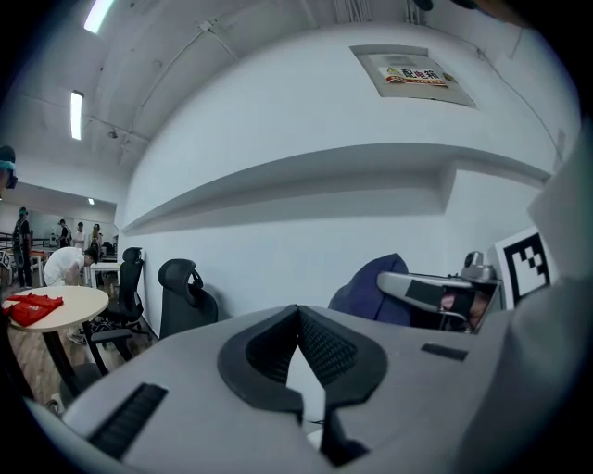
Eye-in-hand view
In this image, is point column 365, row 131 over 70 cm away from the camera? No
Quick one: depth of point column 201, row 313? 47.3 cm
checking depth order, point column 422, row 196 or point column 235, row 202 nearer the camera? Point column 422, row 196
